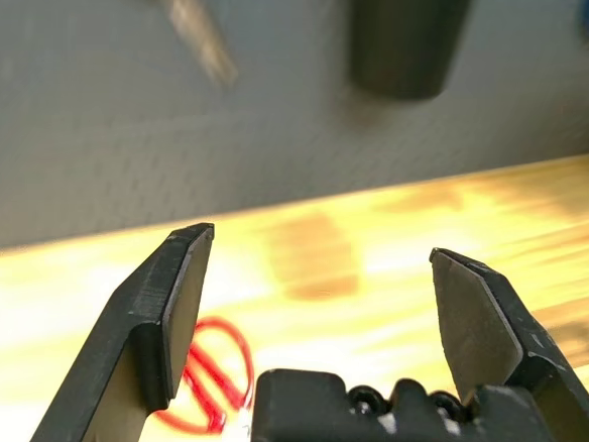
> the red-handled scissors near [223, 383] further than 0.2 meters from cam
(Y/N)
Y
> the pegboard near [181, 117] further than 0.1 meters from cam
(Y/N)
Y
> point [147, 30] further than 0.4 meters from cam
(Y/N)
N
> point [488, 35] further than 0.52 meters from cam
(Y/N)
N
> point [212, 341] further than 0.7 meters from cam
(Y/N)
N
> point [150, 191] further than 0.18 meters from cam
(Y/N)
Y
